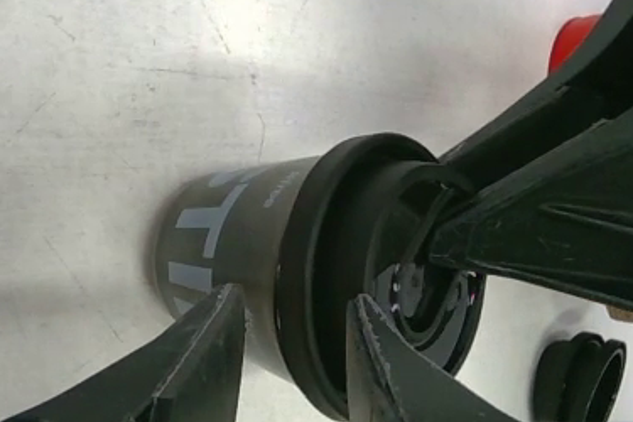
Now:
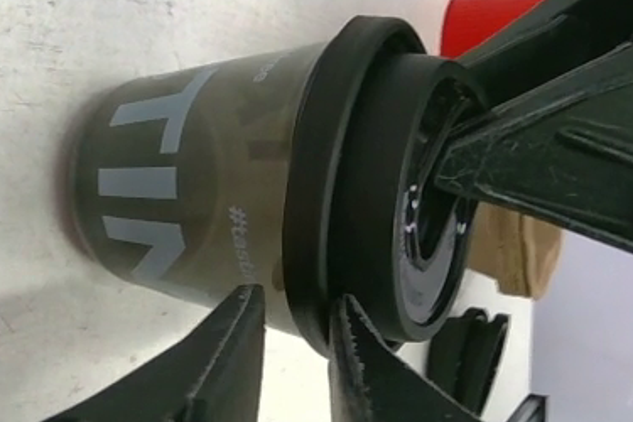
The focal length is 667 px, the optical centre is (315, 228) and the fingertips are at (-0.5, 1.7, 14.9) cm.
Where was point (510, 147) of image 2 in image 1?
[494, 226]
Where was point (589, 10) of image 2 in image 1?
[594, 79]
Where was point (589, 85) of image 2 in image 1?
[559, 166]
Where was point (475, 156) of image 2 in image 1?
[461, 235]
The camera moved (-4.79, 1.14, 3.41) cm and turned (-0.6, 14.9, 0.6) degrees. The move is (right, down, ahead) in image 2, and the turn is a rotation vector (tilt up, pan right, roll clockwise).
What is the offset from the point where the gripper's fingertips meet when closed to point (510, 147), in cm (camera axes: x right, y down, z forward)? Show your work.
Match in image 1: (494, 226)
Lens distortion: small
Without the rotation = (494, 226) rotated by (0.6, -14.9, -0.6) degrees = (316, 218)
Shift in x = 316 - 510 = -194 px
Pixels from centre = 316 - 315 = 1 px
Depth = (focal length * move right - pixels from centre * move ahead) / shift = (667 * (-4.79) - 1 * 3.41) / (-194) = (-3194.93 - 3.41) / (-194) = -3198.34 / (-194) = 16.5 cm
Right of the camera = (x - centre x) * depth / focal length = (510 - 315) * 16.5 / 667 = 4.8 cm
Down from the camera = (y - centre y) * depth / focal length = (147 - 228) * 16.5 / 667 = -2.0 cm
Offset = (right, down, depth) - fingertips = (4.8, -2.0, 16.5) - (-0.5, 1.7, 14.9) = (5.3, -3.7, 1.6) cm
Between the fingers? no
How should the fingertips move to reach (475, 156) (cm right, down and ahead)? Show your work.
Match in image 1: (461, 235)
Lens distortion: small
Without the rotation = (461, 235) rotated by (0.6, -14.9, -0.6) degrees = (285, 227)
Shift in x = 285 - 475 = -190 px
Pixels from centre = 285 - 315 = -30 px
Depth = (focal length * move right - pixels from centre * move ahead) / shift = (667 * (-4.79) - (-30) * 3.41) / (-190) = (-3194.93 - (-102.3)) / (-190) = -3092.63 / (-190) = 16.3 cm
Right of the camera = (x - centre x) * depth / focal length = (475 - 315) * 16.3 / 667 = 3.9 cm
Down from the camera = (y - centre y) * depth / focal length = (156 - 228) * 16.3 / 667 = -1.8 cm
Offset = (right, down, depth) - fingertips = (3.9, -1.8, 16.3) - (-0.5, 1.7, 14.9) = (4.4, -3.5, 1.4) cm
Between the fingers? no
